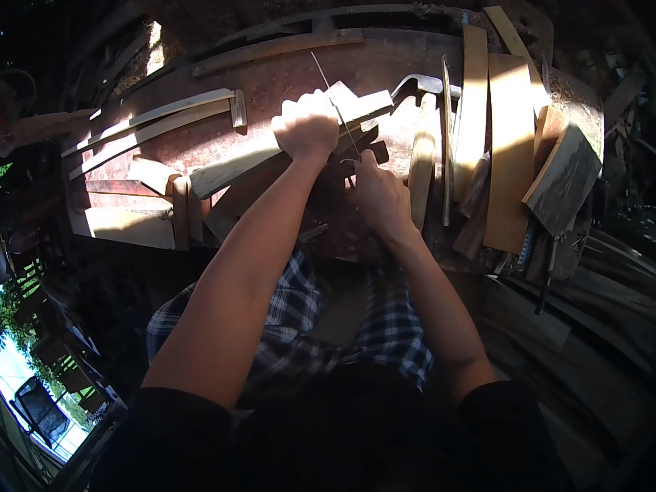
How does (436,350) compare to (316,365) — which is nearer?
(436,350)

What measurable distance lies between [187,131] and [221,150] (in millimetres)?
121

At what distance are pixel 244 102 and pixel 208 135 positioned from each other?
0.123 m

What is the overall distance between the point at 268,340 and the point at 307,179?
20.0cm

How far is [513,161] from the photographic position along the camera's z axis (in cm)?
32.3

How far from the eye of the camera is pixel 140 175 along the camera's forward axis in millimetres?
525

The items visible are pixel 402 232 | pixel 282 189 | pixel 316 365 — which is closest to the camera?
pixel 282 189

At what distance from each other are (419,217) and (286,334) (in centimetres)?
29.6

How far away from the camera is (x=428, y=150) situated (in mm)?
384

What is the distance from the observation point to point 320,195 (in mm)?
498

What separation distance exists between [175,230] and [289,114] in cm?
41.2

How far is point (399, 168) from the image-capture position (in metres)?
0.440

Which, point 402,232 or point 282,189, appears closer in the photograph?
point 282,189

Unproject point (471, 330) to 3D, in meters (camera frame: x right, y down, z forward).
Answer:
(0.185, 0.107, 0.273)

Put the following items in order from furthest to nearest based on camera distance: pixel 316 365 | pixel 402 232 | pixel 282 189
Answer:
pixel 316 365 → pixel 402 232 → pixel 282 189

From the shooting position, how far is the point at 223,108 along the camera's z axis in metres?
0.451

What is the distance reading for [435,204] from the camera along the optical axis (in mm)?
443

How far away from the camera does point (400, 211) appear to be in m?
0.326

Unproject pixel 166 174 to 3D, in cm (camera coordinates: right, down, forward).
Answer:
(-40.1, -18.0, 51.7)

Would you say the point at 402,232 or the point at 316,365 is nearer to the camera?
the point at 402,232

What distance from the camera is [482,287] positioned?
1.103 metres

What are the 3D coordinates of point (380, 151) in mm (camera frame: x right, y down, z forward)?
(97, -174, 435)

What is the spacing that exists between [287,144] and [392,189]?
16.7 centimetres
